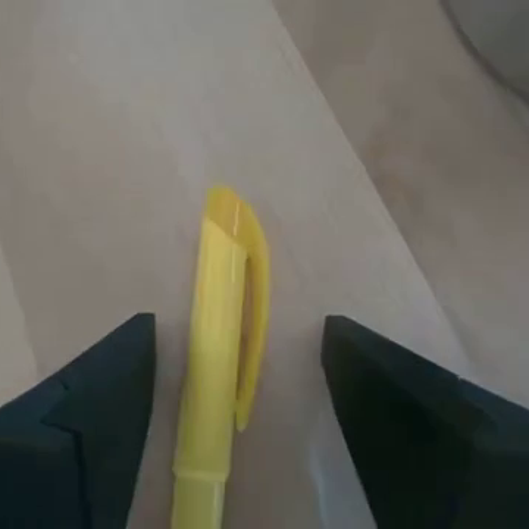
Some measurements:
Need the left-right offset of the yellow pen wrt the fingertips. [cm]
0.6 left

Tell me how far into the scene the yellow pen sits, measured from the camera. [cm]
10.0

